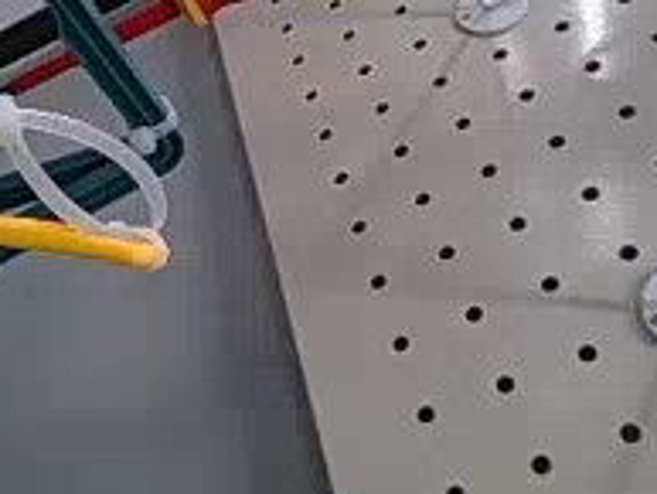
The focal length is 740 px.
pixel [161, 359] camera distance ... 0.353 m
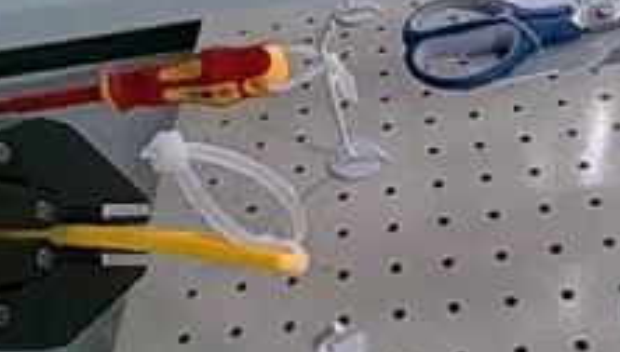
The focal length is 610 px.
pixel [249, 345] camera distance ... 0.312 m
